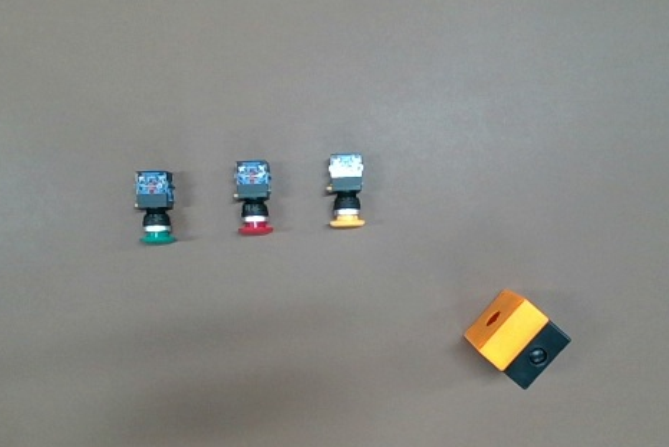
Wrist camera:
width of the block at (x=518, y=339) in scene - 0.089 metres.
